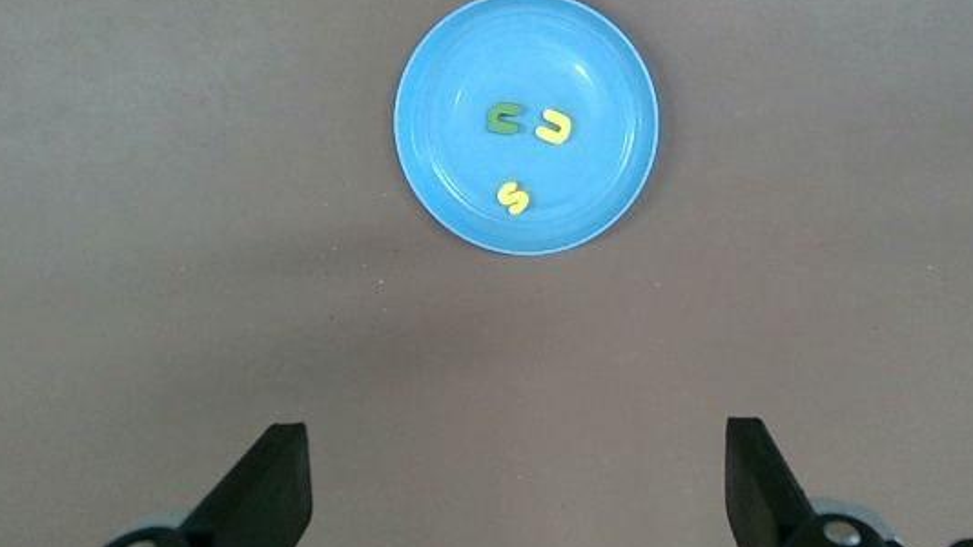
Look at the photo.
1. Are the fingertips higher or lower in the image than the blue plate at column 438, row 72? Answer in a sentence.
In the image, the fingertips appear lower than the blue plate at column 438, row 72.
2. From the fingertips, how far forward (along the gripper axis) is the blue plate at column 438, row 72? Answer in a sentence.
Looking down the gripper's axis, the fingertips are behind the blue plate at column 438, row 72 by 0.384 m.
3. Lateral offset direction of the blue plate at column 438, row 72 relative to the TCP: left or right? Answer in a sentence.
The blue plate at column 438, row 72 is positioned to the gripper's left.
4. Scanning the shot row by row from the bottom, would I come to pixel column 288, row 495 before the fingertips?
Yes.
